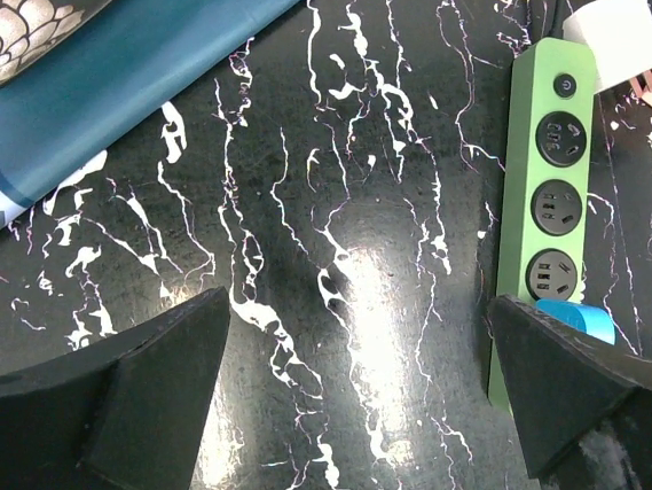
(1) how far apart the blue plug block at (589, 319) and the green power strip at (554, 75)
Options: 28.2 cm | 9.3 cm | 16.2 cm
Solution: 16.2 cm
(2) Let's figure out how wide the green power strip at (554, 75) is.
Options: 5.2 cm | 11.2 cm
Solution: 5.2 cm
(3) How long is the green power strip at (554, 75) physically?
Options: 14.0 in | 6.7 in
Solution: 6.7 in
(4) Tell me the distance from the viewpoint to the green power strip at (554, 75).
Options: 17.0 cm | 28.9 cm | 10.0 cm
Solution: 28.9 cm
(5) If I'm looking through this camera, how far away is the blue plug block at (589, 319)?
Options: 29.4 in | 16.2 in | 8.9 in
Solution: 8.9 in
